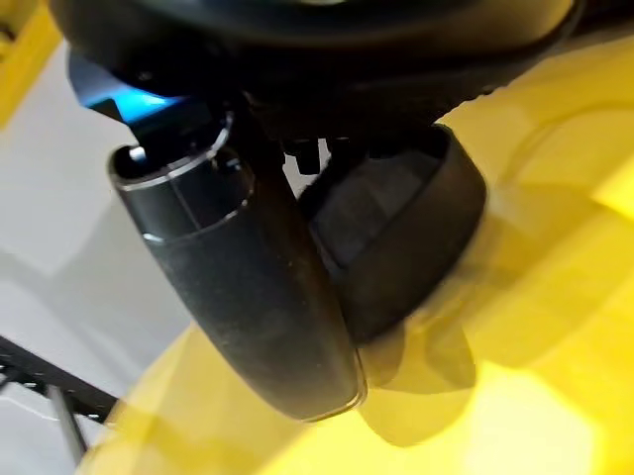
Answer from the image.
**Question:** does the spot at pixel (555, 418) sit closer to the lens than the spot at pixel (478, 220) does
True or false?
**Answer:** true

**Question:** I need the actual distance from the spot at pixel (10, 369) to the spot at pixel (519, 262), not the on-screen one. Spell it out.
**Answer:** seventy-nine centimetres

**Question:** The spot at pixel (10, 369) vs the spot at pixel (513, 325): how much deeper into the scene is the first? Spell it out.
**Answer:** forty-two centimetres

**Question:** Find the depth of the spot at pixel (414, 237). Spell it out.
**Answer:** eleven centimetres

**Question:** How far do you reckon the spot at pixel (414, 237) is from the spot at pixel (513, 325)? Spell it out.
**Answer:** five centimetres

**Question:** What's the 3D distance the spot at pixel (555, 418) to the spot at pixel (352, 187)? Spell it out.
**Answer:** nine centimetres

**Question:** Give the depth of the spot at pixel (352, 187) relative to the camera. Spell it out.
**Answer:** eleven centimetres

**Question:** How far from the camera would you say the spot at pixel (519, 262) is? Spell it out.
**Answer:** twelve centimetres

